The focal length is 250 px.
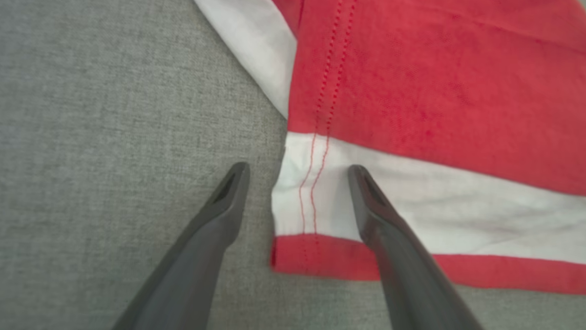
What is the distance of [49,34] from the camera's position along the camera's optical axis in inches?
3.43

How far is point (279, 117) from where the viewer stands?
10.7 centimetres

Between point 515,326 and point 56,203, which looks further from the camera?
point 515,326

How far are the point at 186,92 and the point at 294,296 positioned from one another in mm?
91

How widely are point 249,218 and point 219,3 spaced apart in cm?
9.0

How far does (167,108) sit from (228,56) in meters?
0.034

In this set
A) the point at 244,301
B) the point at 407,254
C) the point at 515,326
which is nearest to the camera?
the point at 407,254

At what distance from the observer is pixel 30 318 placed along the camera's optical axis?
0.072 m

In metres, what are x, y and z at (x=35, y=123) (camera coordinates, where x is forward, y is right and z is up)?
(0.081, -0.089, 0.014)

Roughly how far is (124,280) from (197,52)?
9.0cm

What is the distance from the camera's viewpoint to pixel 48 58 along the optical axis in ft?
0.281

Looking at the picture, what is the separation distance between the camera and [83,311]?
0.077 metres

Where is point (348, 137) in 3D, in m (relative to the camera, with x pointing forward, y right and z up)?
(0.104, 0.023, 0.012)

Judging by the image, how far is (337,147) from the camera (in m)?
0.106

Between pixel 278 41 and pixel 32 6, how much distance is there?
9.7cm

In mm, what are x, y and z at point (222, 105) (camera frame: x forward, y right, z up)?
(101, -29, 24)

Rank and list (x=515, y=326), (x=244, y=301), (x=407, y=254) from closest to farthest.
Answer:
(x=407, y=254)
(x=244, y=301)
(x=515, y=326)

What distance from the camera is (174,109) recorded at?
9.5 cm

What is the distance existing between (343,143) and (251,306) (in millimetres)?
73

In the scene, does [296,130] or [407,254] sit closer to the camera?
[407,254]

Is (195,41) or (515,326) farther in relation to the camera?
(515,326)

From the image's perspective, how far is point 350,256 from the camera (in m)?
0.103

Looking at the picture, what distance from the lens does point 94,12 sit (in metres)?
0.093
